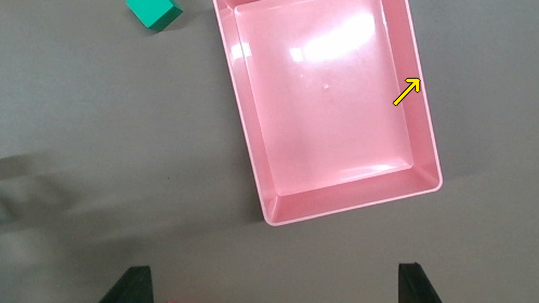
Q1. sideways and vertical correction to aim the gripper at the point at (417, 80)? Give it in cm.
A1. The planar move that aligns the end effector with the point at (417, 80) is 16.2 cm right and 6.4 cm up.

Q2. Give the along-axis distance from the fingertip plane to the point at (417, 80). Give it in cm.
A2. For the fingertips to be even with the point at (417, 80), the arm must advance 39.0 cm.

